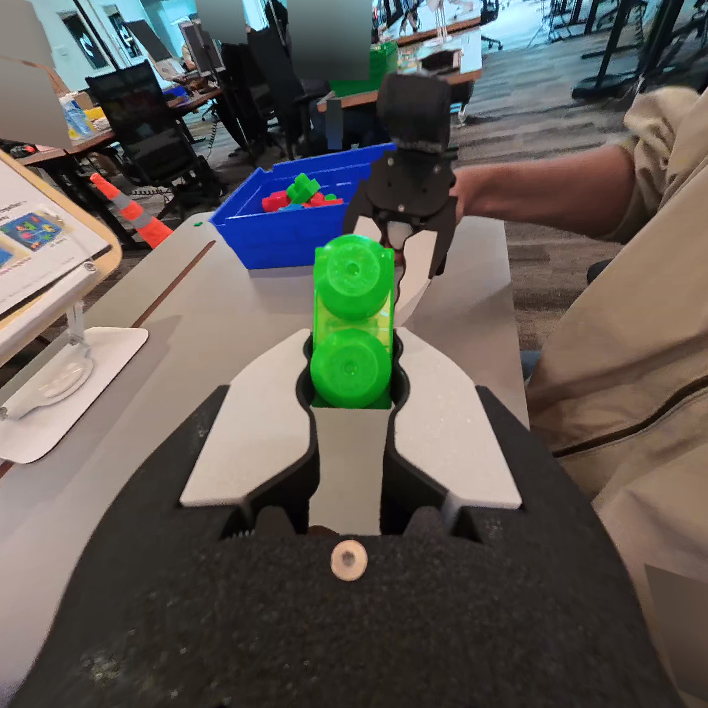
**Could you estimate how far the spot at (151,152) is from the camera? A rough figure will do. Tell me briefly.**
2.3 m, roughly.

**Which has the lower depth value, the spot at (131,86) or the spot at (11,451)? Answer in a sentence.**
It's the spot at (11,451).

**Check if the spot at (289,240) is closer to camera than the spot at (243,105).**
Yes

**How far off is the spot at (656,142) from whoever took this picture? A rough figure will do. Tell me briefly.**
Close to 0.3 m.

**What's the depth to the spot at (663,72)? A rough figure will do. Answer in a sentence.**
The depth is 2.6 m.

